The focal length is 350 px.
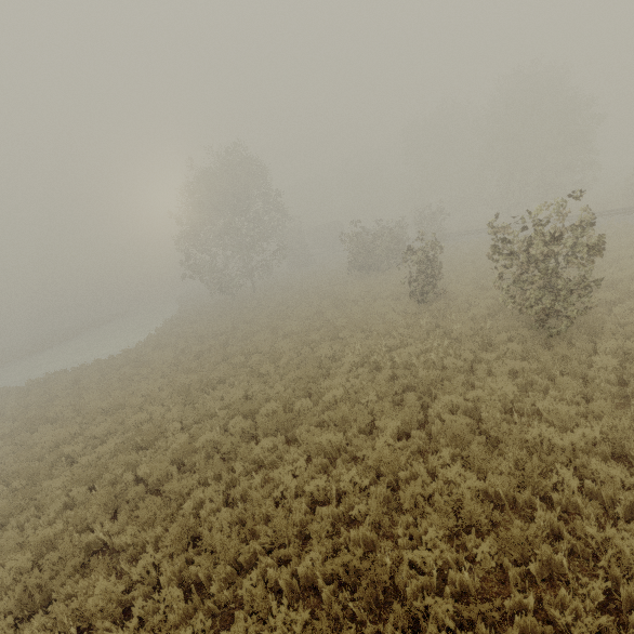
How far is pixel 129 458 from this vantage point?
984 cm

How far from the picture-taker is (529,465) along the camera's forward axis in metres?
5.52

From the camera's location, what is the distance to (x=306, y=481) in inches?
283

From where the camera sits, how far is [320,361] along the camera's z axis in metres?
13.3

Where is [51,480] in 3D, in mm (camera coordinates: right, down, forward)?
(-7641, 4729, 10017)

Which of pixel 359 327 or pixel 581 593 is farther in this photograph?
pixel 359 327

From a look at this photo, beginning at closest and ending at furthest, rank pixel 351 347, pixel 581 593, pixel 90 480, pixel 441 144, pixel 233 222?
pixel 581 593, pixel 90 480, pixel 351 347, pixel 233 222, pixel 441 144

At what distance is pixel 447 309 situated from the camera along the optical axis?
1488 centimetres

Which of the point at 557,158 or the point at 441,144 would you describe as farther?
the point at 441,144

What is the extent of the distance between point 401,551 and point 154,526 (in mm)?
5105

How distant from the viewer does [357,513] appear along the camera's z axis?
6.00m

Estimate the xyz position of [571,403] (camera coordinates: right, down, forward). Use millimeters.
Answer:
(5506, 1863, 7358)

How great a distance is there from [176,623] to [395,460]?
440cm

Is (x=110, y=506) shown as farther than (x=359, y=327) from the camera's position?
No

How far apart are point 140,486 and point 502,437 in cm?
830

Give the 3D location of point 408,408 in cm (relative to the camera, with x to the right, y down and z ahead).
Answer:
(234, 234, 875)

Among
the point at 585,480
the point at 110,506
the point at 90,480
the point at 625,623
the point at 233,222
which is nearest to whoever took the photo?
the point at 625,623

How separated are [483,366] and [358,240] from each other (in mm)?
21016

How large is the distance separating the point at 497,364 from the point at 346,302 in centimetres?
1330

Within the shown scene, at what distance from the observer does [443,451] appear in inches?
268
